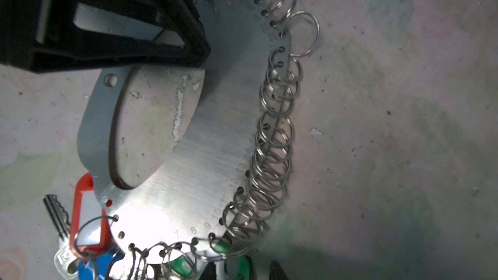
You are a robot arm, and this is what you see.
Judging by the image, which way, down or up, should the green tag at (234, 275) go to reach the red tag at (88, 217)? Up.
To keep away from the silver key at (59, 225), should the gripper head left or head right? Right.
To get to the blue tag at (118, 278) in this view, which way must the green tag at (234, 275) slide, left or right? Left.
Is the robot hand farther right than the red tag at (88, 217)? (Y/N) Y.
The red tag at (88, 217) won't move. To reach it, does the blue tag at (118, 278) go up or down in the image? Up.
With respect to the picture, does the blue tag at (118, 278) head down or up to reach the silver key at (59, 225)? Up.
